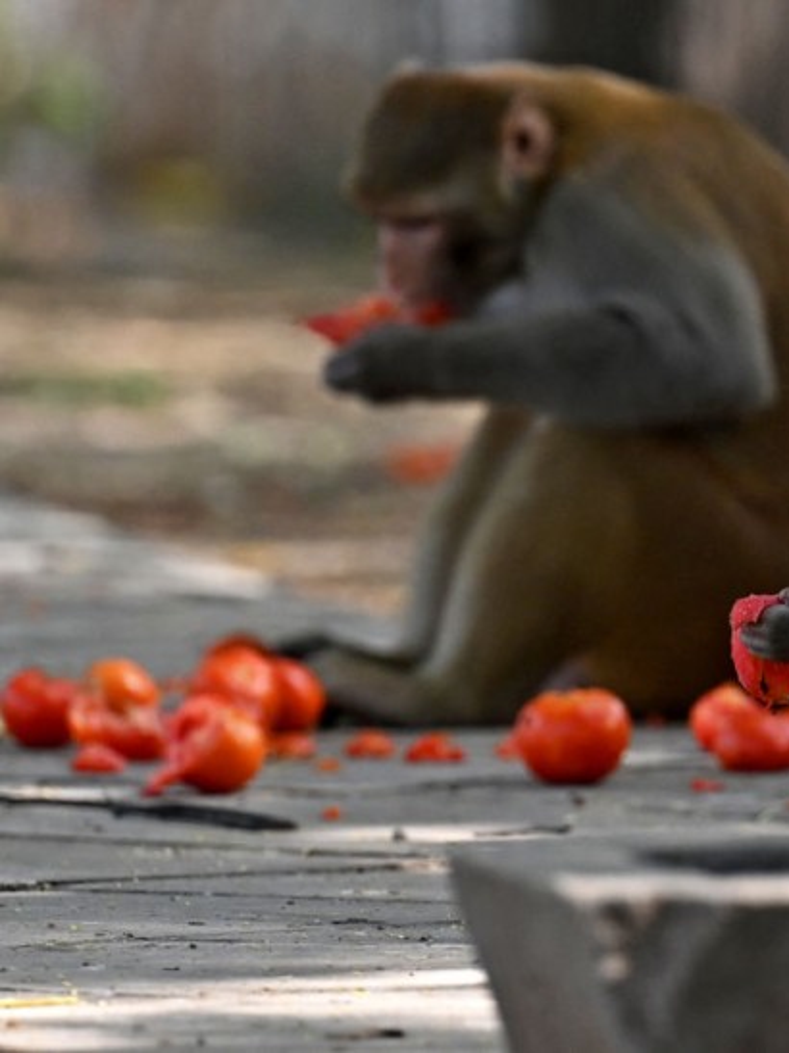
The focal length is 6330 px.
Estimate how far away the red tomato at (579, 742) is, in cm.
1380.5
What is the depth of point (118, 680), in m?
14.516
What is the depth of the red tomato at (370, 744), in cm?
1507.0
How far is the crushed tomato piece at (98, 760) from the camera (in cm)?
1409.4
